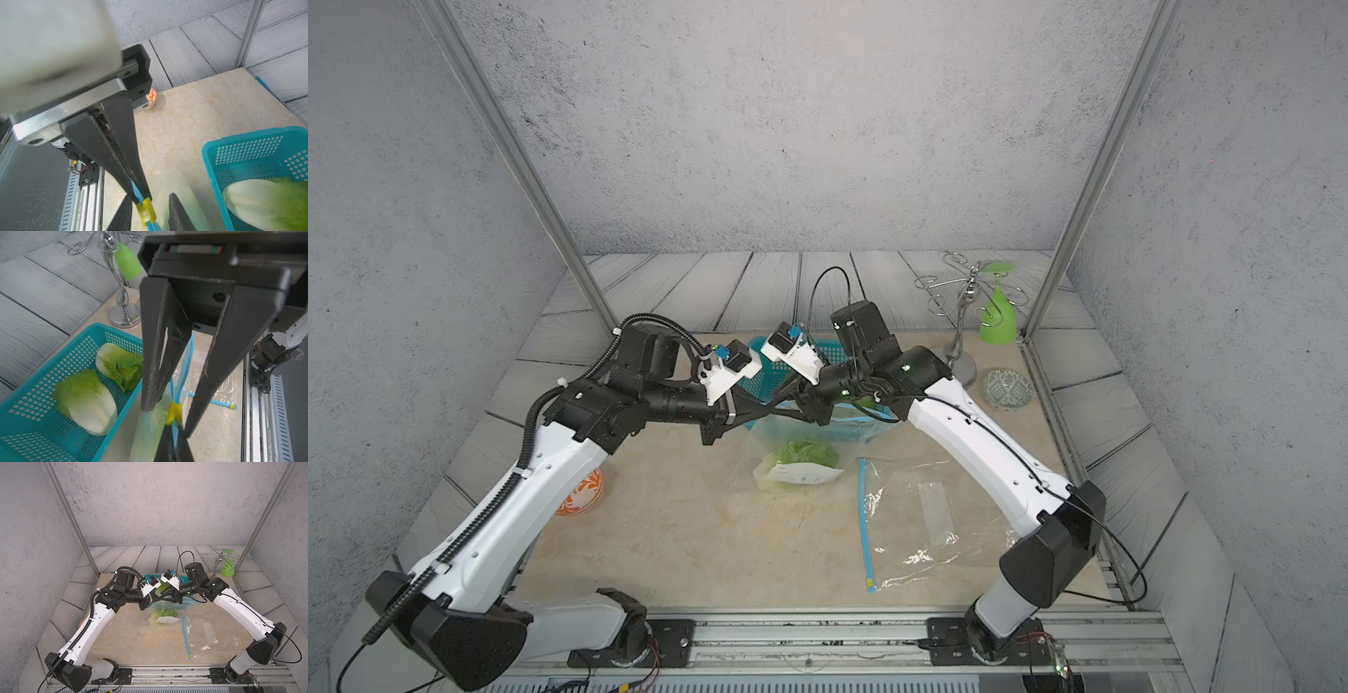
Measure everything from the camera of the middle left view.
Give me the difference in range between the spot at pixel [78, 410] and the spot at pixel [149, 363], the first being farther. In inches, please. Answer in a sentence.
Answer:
Measured from the camera, the spot at pixel [78, 410] sits behind the spot at pixel [149, 363] by 9.2 inches.
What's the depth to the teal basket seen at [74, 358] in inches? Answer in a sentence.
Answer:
From the viewpoint of this photo, the teal basket seen at [74, 358] is 16.5 inches away.
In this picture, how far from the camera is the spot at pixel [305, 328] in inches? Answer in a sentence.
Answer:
The distance between the lens and the spot at pixel [305, 328] is 11.5 inches.
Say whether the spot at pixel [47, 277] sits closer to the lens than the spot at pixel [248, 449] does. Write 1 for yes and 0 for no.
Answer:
0
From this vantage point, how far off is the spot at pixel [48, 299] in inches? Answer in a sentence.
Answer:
Looking through the camera, the spot at pixel [48, 299] is about 19.7 inches away.
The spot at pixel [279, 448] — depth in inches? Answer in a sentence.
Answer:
The spot at pixel [279, 448] is at a depth of 12.0 inches.
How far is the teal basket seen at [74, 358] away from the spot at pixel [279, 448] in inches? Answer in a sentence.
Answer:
The vector from the teal basket seen at [74, 358] to the spot at pixel [279, 448] has a length of 25.1 inches.
